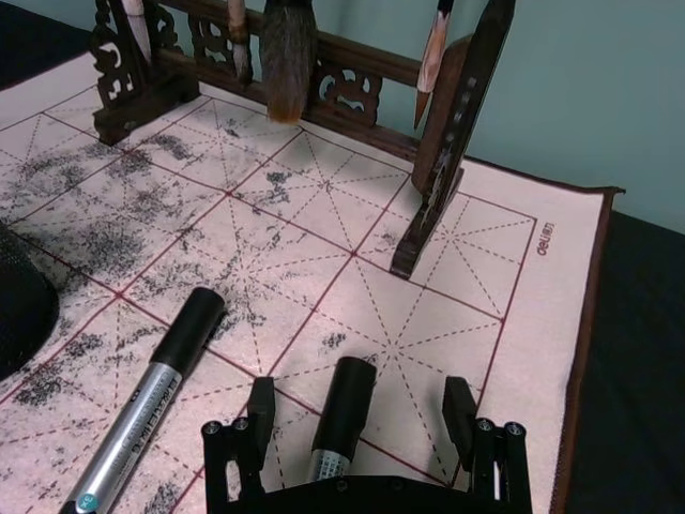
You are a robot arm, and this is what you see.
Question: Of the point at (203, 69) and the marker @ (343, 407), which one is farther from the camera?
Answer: point at (203, 69)

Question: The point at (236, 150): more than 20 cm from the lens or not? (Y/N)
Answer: Y.

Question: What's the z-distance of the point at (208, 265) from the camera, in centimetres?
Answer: 25.5

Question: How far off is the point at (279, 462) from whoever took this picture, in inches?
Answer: 7.4

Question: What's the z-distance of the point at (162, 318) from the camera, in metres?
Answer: 0.229

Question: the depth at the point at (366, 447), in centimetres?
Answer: 19.4

